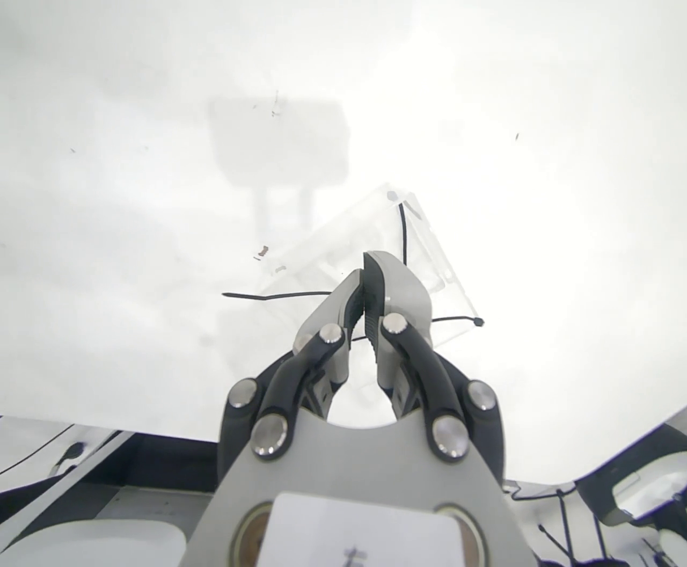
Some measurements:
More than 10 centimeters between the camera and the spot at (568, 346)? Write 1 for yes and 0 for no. 1
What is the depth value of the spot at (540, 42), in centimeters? Maybe 12.2 centimeters.
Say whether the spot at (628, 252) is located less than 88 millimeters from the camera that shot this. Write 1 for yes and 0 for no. 0
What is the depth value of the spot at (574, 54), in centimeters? Approximately 12.5 centimeters.
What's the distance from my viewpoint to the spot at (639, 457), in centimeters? Roughly 123.1 centimeters from the viewpoint.
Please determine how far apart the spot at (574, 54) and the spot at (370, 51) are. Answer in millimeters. Somewhere around 108 millimeters.
